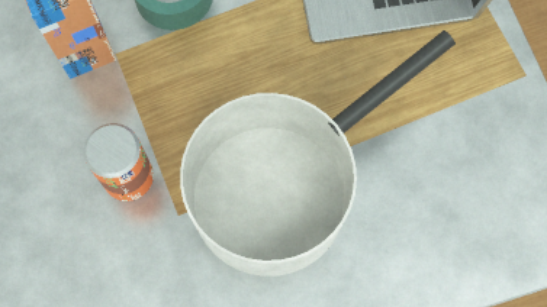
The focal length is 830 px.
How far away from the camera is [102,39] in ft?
3.397

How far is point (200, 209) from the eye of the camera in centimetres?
104.2

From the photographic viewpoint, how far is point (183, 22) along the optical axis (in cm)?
110.1

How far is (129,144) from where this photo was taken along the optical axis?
0.943m

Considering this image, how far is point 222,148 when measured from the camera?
1065 mm

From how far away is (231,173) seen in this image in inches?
41.55
